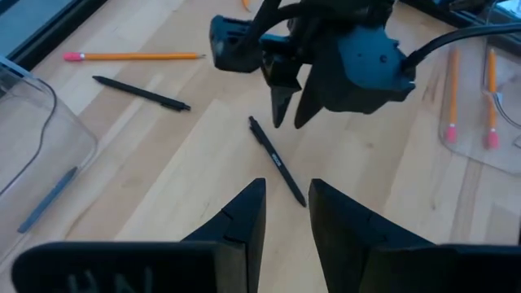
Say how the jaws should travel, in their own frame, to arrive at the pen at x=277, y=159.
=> 0.3 in right, 3.2 in down, 9.2 in forward
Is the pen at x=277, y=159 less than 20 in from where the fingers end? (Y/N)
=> Y
